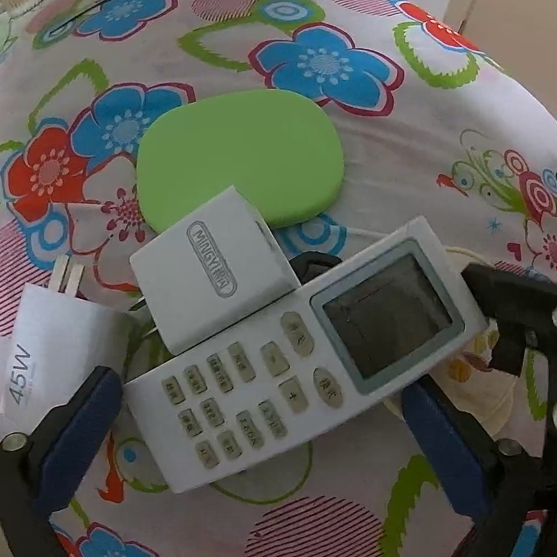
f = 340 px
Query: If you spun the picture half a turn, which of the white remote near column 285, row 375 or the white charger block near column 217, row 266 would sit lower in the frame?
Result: The white charger block.
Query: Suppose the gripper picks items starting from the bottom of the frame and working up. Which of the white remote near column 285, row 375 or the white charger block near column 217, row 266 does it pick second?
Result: The white charger block.
